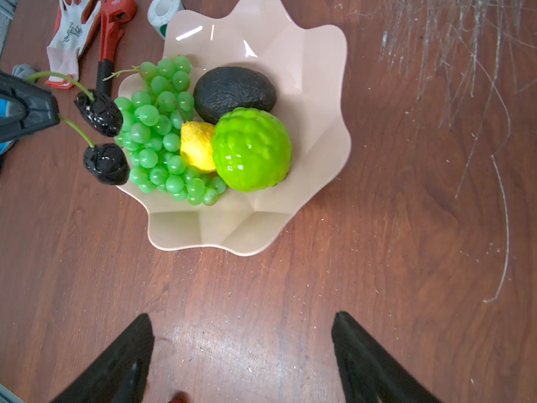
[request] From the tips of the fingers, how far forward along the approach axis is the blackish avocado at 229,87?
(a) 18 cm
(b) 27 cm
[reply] a
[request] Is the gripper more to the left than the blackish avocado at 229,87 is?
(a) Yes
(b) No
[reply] b
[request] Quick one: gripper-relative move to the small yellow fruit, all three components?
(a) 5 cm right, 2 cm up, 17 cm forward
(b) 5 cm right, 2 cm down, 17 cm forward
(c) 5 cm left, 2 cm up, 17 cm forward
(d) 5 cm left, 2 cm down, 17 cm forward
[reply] c
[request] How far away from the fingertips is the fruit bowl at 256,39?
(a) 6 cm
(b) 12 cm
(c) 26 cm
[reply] c
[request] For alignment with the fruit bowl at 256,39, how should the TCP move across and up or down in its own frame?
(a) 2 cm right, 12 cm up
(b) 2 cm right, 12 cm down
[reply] a
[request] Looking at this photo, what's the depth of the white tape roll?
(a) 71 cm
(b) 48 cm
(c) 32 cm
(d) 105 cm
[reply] c
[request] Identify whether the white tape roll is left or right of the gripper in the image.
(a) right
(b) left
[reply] b
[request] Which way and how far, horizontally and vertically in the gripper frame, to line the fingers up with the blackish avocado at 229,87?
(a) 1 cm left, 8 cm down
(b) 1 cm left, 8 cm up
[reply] b
